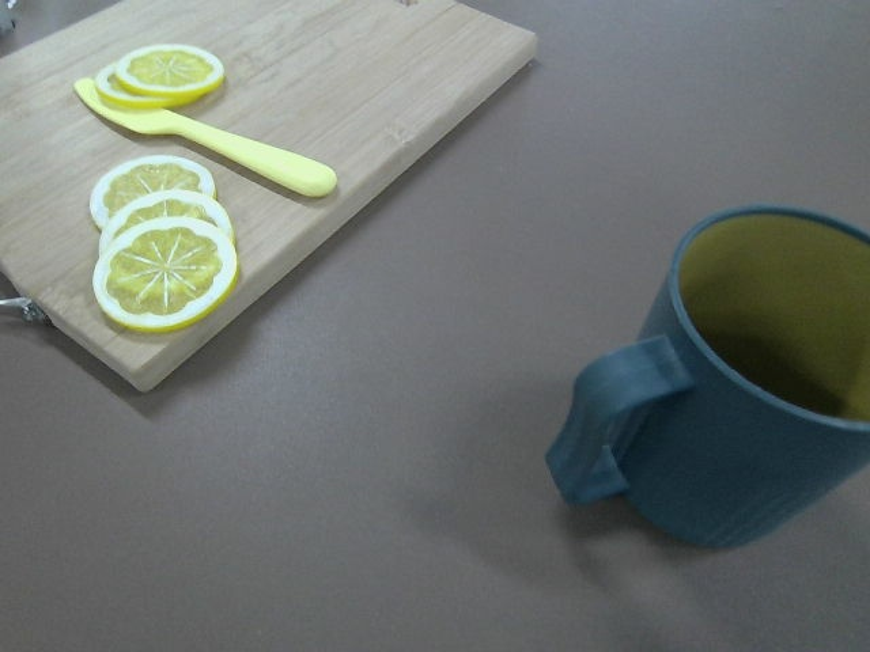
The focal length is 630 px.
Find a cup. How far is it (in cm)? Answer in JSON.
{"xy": [726, 420], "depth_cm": 17.4}
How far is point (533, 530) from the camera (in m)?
0.234
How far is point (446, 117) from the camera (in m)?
0.362
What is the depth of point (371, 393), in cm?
26.6
